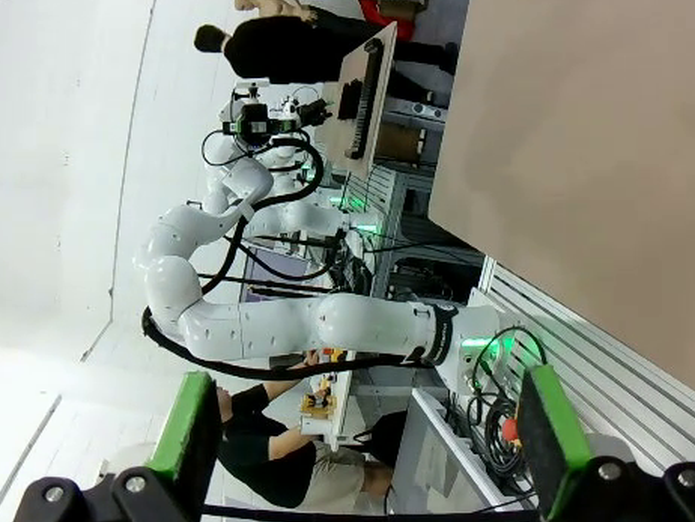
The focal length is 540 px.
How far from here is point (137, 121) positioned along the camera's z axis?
501.1cm

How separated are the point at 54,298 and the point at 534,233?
222.00 inches

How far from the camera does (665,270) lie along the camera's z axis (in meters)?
0.512

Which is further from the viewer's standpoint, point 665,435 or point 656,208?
point 665,435

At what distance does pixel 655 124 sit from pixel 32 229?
5.805 meters

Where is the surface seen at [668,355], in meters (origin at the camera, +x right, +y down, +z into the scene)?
(0.329, 0.101, 0.489)

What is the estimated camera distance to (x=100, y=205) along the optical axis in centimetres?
513.9

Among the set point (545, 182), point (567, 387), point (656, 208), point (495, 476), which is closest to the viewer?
point (656, 208)

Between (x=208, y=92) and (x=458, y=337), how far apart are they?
465.5cm

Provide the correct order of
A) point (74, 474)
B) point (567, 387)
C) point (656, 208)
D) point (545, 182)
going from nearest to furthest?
point (656, 208) < point (545, 182) < point (567, 387) < point (74, 474)

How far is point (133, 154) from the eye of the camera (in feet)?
16.663

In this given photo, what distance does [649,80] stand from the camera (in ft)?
1.826

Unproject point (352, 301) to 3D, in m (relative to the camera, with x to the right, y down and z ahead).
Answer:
(0.010, 0.077, 1.028)

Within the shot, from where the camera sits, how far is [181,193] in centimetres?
526.0

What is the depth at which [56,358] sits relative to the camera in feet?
14.532

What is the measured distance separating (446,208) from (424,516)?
0.661m

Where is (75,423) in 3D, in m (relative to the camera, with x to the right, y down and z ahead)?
(-2.026, 1.237, 3.627)

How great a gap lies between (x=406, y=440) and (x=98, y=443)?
9.789 feet

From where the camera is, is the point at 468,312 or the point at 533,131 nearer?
the point at 533,131

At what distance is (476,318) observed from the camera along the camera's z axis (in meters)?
1.097

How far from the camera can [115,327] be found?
17.554 ft

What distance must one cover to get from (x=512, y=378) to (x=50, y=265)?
5.394 m

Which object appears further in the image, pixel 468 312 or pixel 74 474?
pixel 74 474
